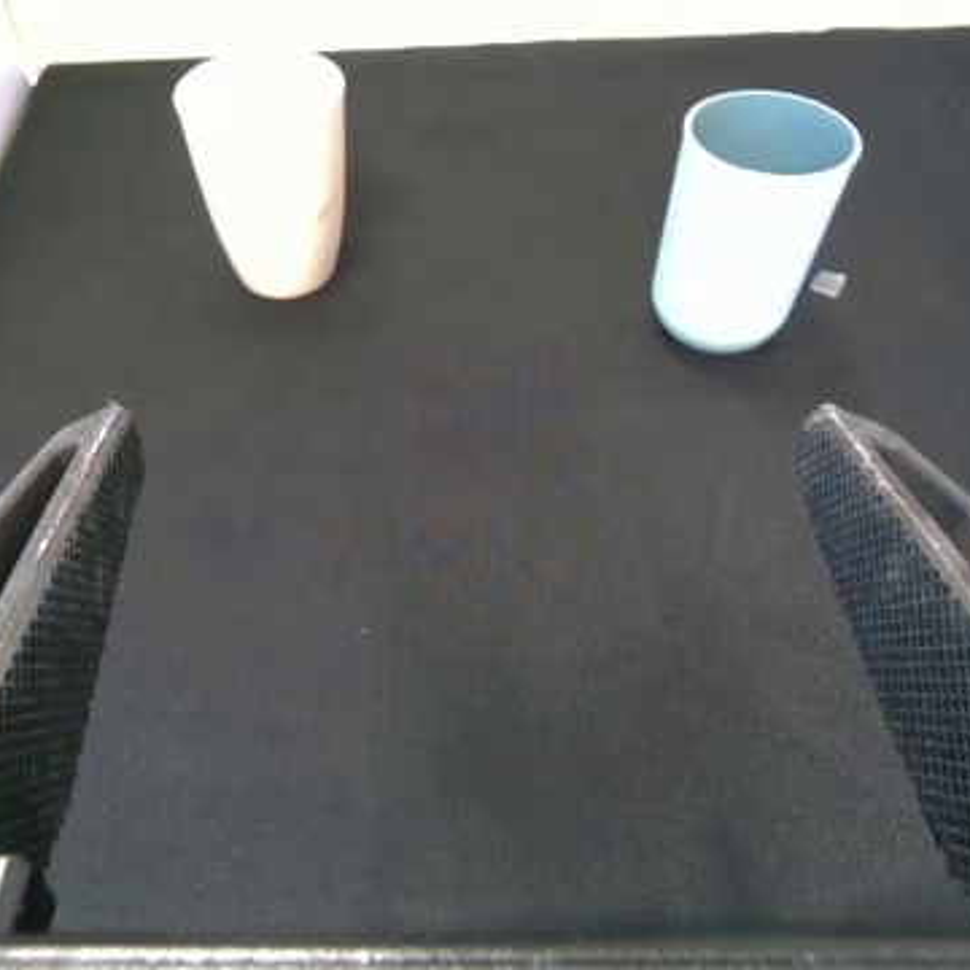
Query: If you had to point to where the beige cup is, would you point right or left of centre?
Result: Left
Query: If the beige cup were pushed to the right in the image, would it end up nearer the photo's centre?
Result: Yes
